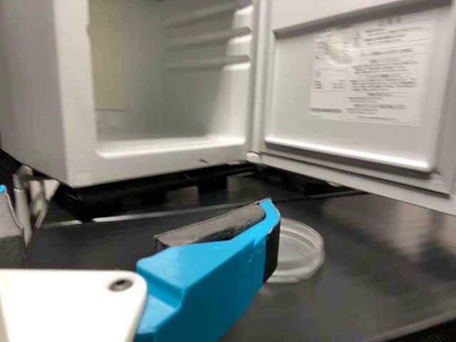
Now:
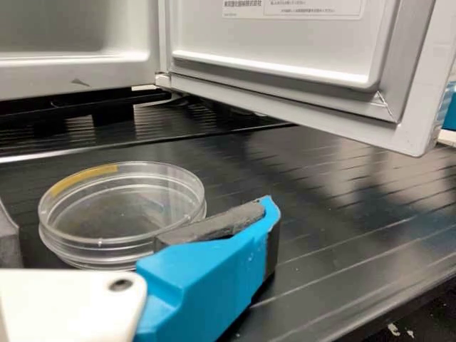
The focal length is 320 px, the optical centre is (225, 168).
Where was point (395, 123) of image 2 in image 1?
[449, 195]
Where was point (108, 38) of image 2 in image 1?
[212, 127]
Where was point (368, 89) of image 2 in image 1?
[427, 171]
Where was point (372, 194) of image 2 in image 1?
[435, 247]
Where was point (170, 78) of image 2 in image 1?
[261, 156]
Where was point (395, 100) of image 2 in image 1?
[447, 179]
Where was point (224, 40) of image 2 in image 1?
[310, 132]
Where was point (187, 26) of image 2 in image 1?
[278, 121]
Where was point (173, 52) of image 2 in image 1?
[265, 138]
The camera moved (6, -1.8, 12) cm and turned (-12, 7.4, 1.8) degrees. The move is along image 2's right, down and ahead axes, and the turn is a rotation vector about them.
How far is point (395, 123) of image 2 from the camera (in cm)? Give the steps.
Match in image 1: (449, 195)
Lens distortion: small
With the camera's turn undone = (449, 195) rotated by (12, -7.4, -1.8) degrees = (393, 122)
Disparity in x = 393 - 395 = -2 px, too small to triangulate
Depth by eye ~ 22.3 cm
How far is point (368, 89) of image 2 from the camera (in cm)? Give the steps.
Match in image 1: (427, 171)
Lens distortion: small
With the camera's turn undone = (427, 171) rotated by (12, -7.4, -1.8) degrees = (376, 100)
Disparity in y = 100 - 89 = 11 px
Pixels from centre = 100 - 168 = -68 px
Depth = (focal length * move down - pixels from centre * move ahead) / disparity = (320 * (-1.8) - (-68) * 12) / 11 = (-576 - (-816)) / 11 = 240 / 11 = 21.8 cm
